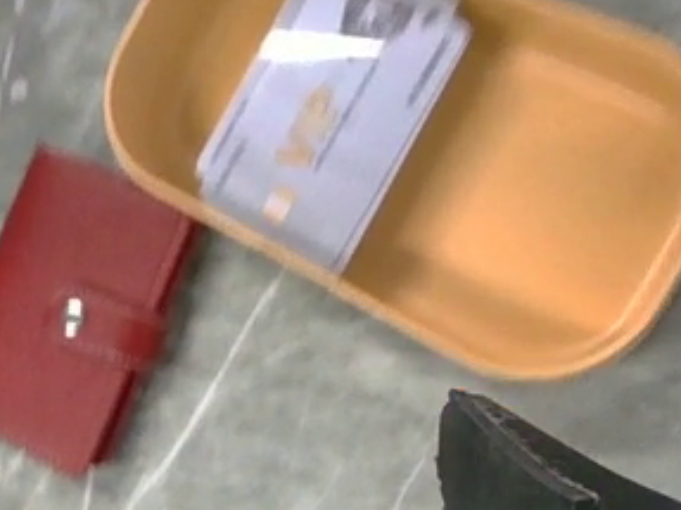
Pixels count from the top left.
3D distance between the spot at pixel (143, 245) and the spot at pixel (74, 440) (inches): 2.9
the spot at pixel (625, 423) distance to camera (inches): 12.6
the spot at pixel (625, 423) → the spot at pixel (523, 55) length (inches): 4.7
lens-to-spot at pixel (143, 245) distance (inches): 14.1
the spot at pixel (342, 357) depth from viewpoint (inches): 13.8
